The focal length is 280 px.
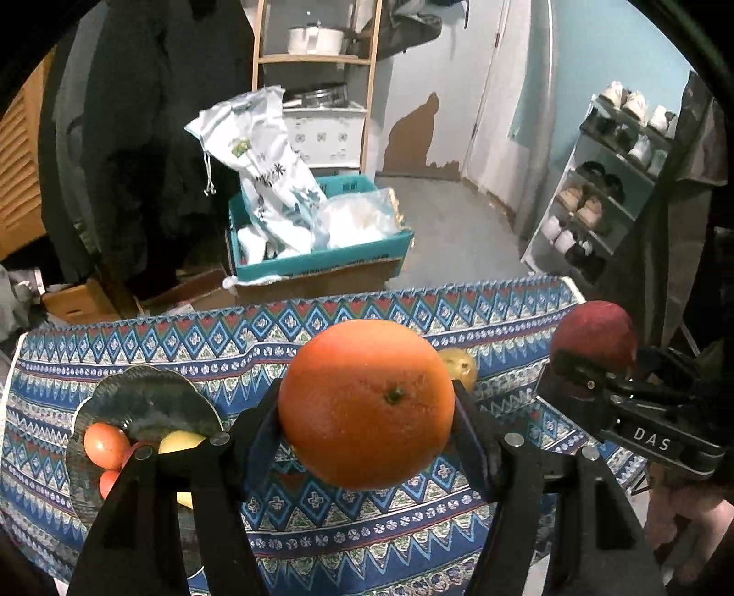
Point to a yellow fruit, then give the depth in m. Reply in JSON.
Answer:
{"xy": [181, 441], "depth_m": 0.189}

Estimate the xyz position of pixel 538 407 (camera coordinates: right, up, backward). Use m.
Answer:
(0.244, -0.138, -0.325)

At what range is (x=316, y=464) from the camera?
0.080m

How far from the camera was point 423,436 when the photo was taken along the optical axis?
7.9cm

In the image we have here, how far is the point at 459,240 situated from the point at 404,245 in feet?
2.558

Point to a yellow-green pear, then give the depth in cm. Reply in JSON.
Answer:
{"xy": [459, 365], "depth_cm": 26.9}

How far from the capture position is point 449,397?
8.8cm

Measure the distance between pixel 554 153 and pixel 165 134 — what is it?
1551 mm

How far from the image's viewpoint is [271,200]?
0.476 m

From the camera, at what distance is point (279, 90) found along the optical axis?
41.8cm

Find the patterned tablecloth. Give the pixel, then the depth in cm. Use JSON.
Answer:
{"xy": [321, 527], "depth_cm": 19.5}

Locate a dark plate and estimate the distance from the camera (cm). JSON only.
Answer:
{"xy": [138, 404], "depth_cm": 23.7}

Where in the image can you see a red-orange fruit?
(107, 446)

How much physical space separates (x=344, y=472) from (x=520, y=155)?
5.861 feet

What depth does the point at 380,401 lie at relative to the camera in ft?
0.257

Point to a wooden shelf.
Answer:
(317, 60)

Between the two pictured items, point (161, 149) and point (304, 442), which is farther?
point (161, 149)

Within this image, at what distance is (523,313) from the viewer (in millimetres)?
421

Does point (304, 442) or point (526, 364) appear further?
point (526, 364)

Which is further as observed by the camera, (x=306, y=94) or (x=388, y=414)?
(x=306, y=94)

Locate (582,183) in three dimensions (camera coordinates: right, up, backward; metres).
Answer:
(0.853, 0.493, -0.774)

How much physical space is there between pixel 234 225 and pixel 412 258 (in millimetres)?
730

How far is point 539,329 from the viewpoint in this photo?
0.413 metres
